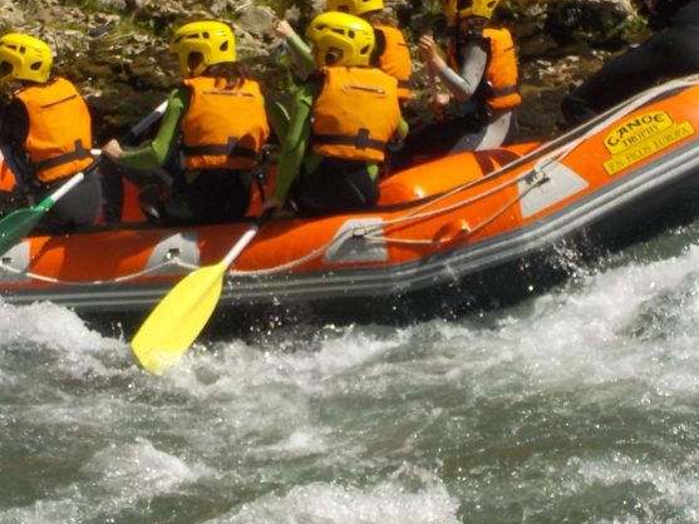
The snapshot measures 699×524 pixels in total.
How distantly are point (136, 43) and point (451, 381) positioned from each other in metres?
5.20

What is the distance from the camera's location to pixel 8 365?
6.72m

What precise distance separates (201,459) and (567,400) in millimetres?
1406

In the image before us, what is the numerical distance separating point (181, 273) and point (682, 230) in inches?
89.4

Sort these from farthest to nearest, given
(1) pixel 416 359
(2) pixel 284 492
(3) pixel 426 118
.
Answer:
1. (3) pixel 426 118
2. (1) pixel 416 359
3. (2) pixel 284 492

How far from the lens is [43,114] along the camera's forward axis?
24.0 feet

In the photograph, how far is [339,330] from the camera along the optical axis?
6.93 metres

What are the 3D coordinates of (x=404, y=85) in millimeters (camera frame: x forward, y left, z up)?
(7709, -271, 867)

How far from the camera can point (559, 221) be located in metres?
6.82

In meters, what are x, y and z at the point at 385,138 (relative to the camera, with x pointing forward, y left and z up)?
(6.87, -0.16, 0.54)

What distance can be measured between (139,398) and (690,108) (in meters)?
2.76

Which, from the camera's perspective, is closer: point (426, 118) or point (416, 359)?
point (416, 359)

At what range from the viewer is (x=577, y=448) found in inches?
217

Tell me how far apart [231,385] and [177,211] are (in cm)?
101

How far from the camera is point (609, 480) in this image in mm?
5233

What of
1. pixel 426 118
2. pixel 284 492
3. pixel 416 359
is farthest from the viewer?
pixel 426 118

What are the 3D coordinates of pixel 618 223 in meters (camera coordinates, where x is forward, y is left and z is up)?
(6.91, -1.18, 0.17)

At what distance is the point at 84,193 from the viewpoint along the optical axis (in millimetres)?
7466

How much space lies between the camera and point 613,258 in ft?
23.0

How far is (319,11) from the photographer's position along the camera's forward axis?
36.0ft

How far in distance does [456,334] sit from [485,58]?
4.58ft

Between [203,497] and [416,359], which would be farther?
[416,359]

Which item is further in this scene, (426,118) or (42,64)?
(426,118)
